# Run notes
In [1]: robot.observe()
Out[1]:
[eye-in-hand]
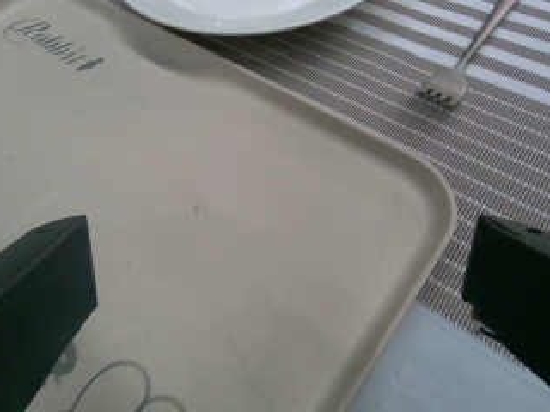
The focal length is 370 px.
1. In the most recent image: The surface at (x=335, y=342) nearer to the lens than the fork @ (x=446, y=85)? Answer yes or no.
yes
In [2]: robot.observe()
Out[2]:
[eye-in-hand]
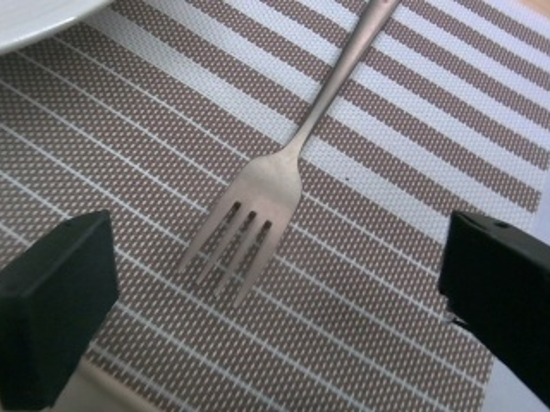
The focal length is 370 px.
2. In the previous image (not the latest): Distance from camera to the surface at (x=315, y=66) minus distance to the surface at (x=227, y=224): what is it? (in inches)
My estimate is 2.4 in.
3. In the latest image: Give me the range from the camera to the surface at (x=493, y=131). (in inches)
Roughly 6.5 in.
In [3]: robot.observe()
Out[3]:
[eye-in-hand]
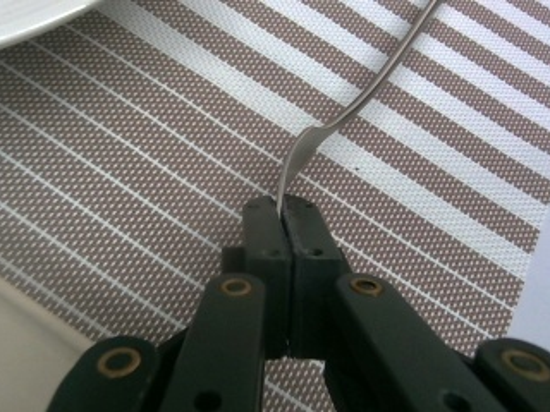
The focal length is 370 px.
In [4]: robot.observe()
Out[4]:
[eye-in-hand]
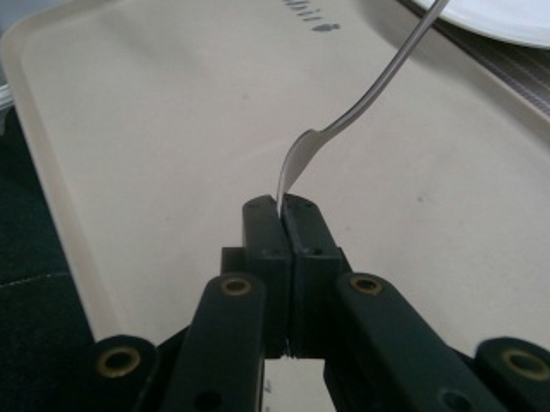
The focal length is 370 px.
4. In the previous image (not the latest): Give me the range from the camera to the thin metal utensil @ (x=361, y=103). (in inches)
About 5.7 in from the camera.
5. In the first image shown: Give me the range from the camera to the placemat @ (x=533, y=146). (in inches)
I'd estimate 8.5 in.
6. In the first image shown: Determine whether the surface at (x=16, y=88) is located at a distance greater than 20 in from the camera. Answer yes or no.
no
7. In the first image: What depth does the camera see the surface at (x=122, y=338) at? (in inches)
Estimated at 6.4 in.
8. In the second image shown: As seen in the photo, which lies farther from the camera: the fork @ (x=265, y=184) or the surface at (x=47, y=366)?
Farther: the fork @ (x=265, y=184)
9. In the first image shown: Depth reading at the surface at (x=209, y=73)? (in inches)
Its depth is about 9.6 in.
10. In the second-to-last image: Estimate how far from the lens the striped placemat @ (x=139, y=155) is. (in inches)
4.7 in from the camera.
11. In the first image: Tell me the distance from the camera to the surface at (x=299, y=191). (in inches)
Looks like 7.9 in.
